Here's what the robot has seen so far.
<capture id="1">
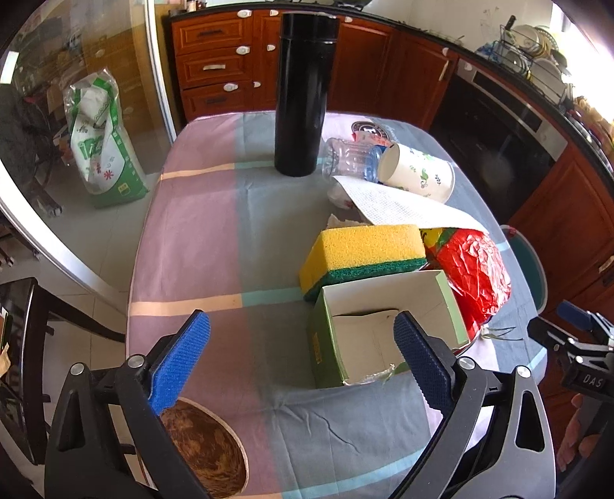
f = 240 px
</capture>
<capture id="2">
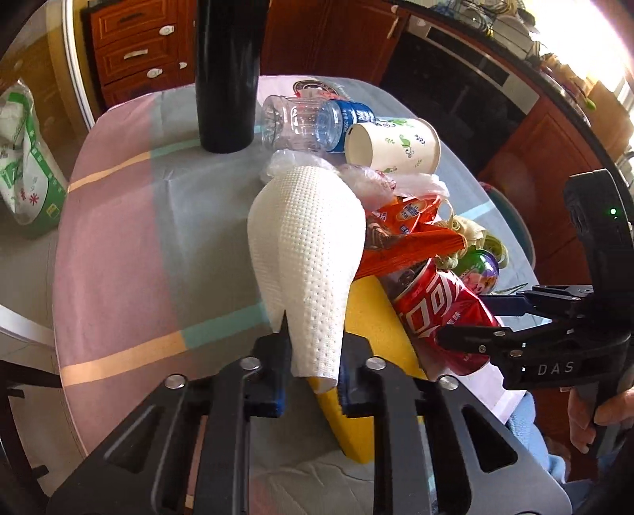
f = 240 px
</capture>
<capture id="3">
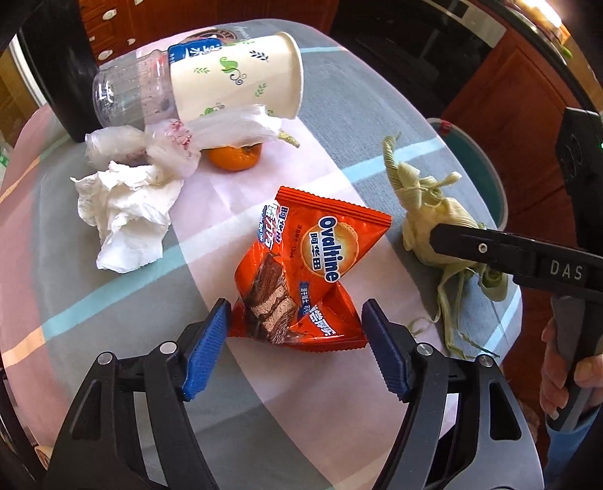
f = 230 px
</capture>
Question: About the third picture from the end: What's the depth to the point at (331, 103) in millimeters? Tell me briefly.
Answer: The camera is 1258 mm from the point at (331, 103).

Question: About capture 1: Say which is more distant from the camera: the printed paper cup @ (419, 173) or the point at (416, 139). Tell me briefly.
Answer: Farther: the point at (416, 139)

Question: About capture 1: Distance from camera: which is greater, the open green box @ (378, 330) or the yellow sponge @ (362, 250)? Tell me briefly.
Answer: the open green box

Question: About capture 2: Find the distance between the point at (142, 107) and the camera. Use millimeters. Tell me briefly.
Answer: Close to 257 mm.

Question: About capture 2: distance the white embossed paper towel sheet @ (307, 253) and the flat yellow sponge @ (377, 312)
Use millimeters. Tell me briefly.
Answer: About 85 mm, straight-line.

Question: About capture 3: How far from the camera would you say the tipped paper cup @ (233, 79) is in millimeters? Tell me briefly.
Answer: The camera is 111 mm from the tipped paper cup @ (233, 79).

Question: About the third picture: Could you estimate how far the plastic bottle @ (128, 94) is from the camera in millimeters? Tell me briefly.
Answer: The plastic bottle @ (128, 94) sits about 118 mm away.

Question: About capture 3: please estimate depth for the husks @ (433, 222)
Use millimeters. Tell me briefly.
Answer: About 127 mm from the camera.

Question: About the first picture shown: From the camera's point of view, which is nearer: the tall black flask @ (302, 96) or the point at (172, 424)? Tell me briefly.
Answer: The point at (172, 424) is nearer the lens.

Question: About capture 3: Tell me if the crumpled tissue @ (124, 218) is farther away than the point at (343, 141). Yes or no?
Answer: no

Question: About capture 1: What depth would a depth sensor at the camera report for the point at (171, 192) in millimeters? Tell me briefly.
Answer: About 298 mm.

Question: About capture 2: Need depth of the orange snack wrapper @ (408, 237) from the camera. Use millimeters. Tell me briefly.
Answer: The camera is 159 mm from the orange snack wrapper @ (408, 237).

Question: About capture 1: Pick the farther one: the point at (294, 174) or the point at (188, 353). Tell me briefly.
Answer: It would be the point at (294, 174).

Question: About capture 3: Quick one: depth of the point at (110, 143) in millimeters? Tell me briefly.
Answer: Close to 112 mm.

